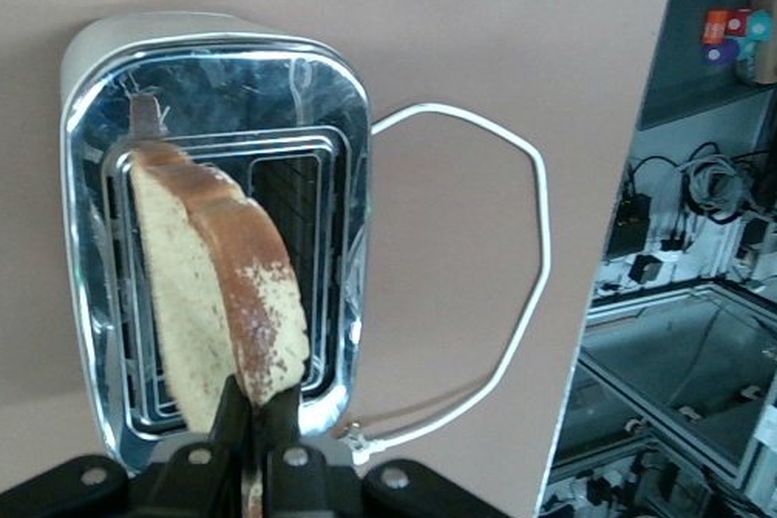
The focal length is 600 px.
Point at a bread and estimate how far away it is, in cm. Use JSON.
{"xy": [224, 285], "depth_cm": 14.0}
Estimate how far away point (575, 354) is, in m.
0.723
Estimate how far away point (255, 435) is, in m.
0.137
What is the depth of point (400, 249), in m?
0.571
